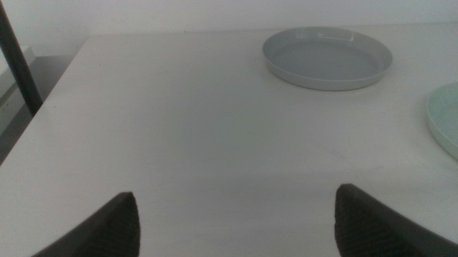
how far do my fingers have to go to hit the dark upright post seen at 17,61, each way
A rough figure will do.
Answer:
0.24 m left, then 0.01 m up, then 0.27 m forward
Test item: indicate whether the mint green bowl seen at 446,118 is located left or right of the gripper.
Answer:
right
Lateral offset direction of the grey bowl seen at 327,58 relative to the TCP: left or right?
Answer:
right
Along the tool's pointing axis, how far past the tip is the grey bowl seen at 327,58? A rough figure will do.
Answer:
0.41 m
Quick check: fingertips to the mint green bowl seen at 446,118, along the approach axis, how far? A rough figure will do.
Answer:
0.25 m
